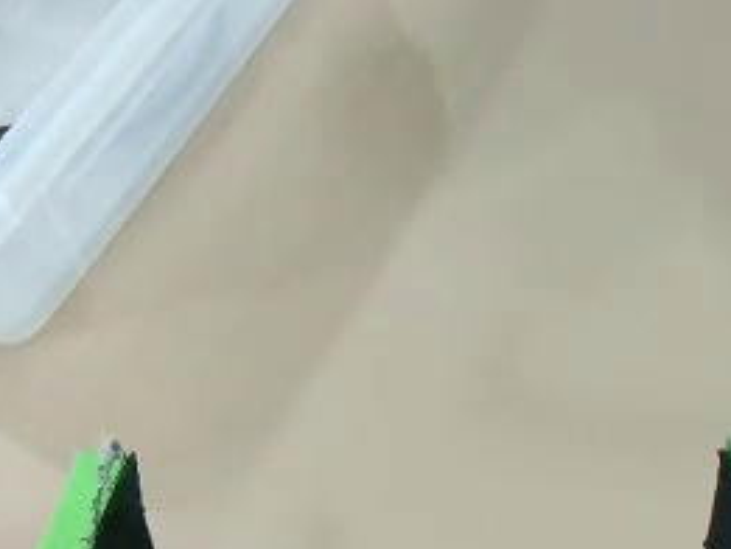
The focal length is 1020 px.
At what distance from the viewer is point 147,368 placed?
1.356 feet

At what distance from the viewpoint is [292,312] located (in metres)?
0.418

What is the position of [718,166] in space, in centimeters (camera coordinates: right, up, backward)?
(15.6, 4.8, -43.0)

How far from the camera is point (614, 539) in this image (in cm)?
36.7

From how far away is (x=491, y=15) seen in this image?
47.5cm

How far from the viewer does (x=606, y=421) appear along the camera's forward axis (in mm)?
387

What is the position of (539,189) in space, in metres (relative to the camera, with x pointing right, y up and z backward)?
(0.075, 0.037, -0.432)

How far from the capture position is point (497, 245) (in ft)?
1.388

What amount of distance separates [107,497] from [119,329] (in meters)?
0.301

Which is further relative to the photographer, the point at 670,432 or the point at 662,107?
the point at 662,107

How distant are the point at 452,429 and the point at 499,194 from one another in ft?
0.349

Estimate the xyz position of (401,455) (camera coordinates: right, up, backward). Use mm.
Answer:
(14, -70, -389)

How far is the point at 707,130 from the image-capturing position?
43.8cm

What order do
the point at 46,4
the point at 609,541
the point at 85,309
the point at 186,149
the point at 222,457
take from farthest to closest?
1. the point at 46,4
2. the point at 186,149
3. the point at 85,309
4. the point at 222,457
5. the point at 609,541

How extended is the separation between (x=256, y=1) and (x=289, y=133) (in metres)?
0.062

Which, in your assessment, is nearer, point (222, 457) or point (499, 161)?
point (222, 457)

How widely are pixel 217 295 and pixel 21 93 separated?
14.8 centimetres

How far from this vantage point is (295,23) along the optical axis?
19.01 inches

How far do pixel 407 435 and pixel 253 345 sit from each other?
74mm

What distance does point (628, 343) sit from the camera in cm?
39.9

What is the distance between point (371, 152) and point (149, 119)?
0.329 ft

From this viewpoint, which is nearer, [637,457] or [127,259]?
[637,457]

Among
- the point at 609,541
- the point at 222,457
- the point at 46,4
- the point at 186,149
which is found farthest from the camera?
the point at 46,4
